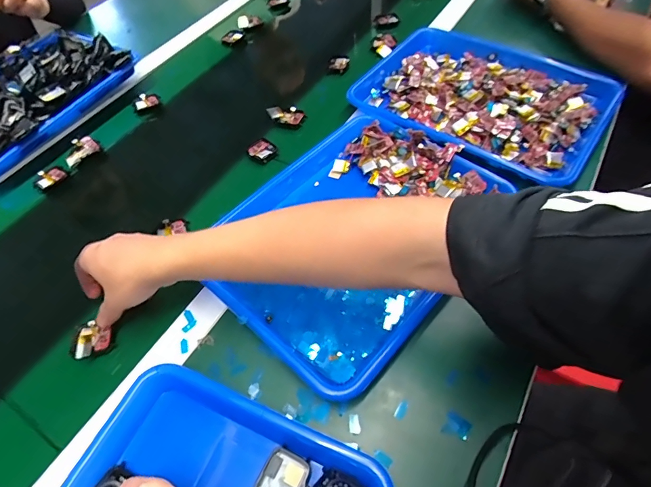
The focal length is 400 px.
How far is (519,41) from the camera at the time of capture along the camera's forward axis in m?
0.76

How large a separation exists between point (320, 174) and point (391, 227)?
26.2 centimetres

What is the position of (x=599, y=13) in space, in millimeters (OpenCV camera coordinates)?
(427, -359, 622)

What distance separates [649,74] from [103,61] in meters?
0.83

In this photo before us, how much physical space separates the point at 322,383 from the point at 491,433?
0.495 ft

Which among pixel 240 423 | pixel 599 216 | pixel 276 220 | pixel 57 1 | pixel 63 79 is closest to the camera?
pixel 599 216

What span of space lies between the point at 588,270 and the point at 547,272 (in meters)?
0.02

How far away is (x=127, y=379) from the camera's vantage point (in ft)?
1.36

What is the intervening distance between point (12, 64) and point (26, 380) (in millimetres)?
547

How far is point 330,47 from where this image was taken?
1452mm

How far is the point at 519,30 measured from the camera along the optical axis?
738 mm

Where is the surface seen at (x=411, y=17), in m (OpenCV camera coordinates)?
(0.186, -0.489, 0.861)

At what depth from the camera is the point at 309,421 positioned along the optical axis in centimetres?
36.8

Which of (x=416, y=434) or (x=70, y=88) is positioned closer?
(x=416, y=434)

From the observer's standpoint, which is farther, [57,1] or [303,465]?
[57,1]

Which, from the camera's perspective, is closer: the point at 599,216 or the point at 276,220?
the point at 599,216

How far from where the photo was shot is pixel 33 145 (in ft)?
1.92

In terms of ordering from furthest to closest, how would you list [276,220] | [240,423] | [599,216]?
1. [240,423]
2. [276,220]
3. [599,216]

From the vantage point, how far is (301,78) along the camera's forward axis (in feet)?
4.84

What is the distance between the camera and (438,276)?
1.008ft

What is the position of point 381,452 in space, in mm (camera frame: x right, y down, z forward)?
(48, 182, 348)

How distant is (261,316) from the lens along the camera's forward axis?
41.4 centimetres

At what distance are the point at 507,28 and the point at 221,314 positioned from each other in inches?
28.99
